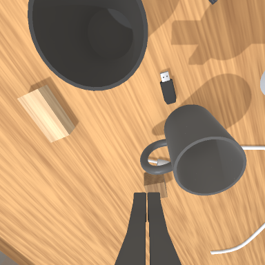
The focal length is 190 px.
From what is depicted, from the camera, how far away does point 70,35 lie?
0.18m

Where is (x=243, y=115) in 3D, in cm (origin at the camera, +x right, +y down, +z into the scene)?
(15.6, -2.4, 25.1)

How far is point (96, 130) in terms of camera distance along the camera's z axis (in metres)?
0.27

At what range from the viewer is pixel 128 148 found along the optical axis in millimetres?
284

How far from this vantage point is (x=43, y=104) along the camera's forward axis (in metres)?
0.23

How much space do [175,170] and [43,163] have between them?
21.8 cm

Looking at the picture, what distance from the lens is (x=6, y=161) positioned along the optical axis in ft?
1.00

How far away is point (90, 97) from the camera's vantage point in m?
0.25

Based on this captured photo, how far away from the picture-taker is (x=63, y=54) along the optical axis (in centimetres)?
16.4

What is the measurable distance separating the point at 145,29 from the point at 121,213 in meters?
0.31

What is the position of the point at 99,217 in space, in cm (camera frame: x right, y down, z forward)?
(-6.0, 15.8, 35.4)

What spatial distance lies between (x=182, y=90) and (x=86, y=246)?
14.43 inches

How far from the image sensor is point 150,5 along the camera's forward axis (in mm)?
202

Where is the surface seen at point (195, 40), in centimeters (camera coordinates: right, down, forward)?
(7.4, -10.7, 21.4)

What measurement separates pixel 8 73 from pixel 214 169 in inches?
11.01

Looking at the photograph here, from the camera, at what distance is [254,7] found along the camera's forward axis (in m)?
0.20

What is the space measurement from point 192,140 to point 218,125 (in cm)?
4.4
